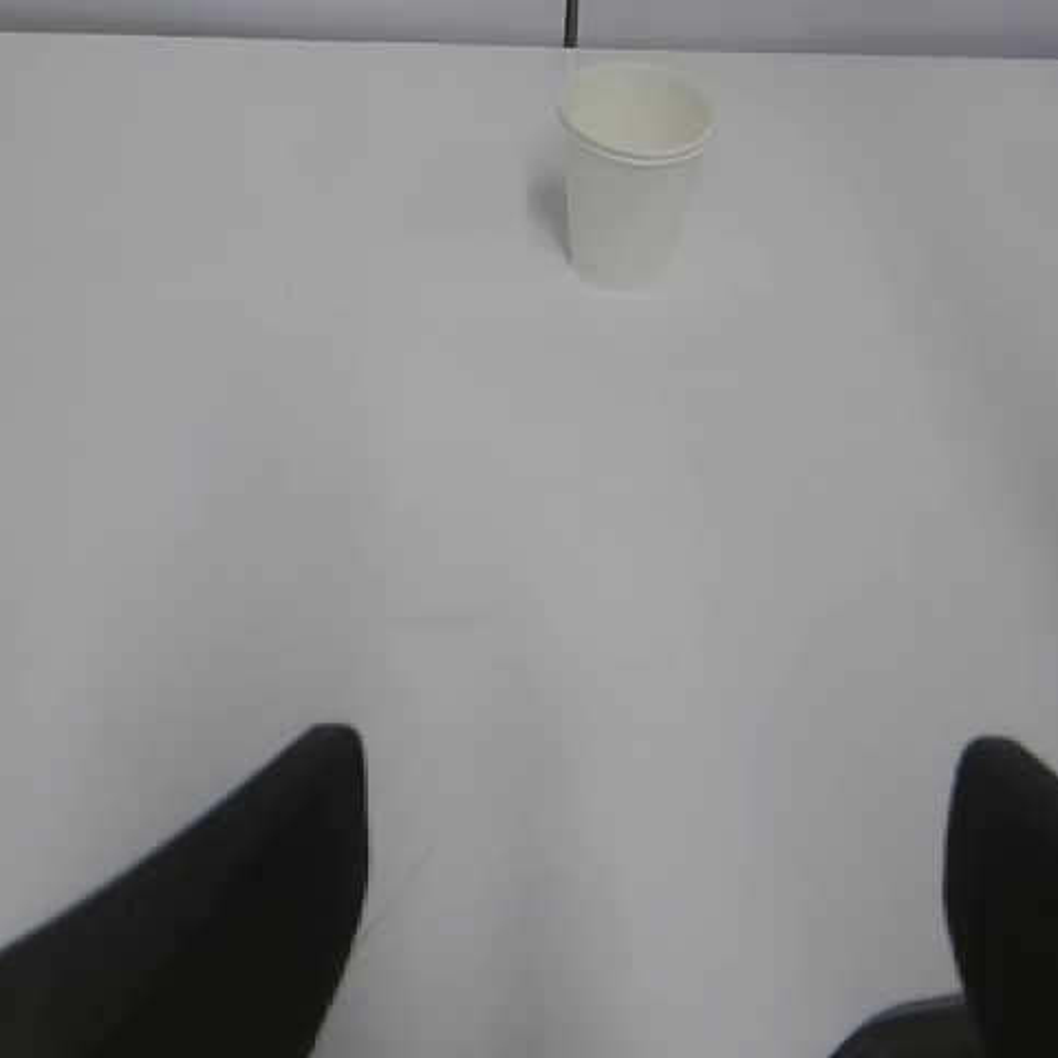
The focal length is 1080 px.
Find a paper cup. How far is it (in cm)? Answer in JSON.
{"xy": [638, 122], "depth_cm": 52.1}
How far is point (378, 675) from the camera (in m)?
0.38
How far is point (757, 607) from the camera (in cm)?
42.1
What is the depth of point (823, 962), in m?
0.34
